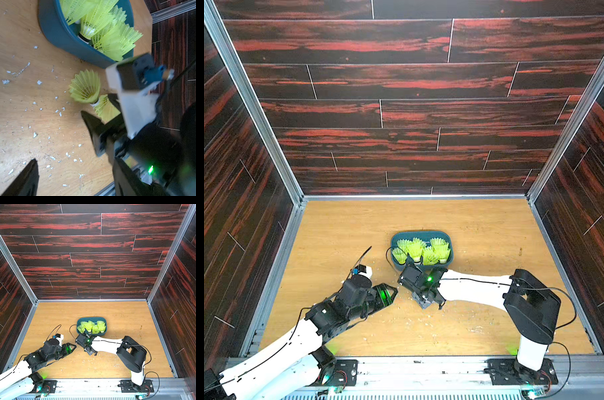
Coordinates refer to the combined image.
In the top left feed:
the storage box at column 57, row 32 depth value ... 0.163 m
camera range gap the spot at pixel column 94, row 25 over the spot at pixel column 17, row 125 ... 0.058 m
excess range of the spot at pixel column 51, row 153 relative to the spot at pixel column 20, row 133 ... 0.047 m
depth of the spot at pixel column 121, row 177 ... 0.080 m
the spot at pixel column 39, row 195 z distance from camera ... 0.189 m
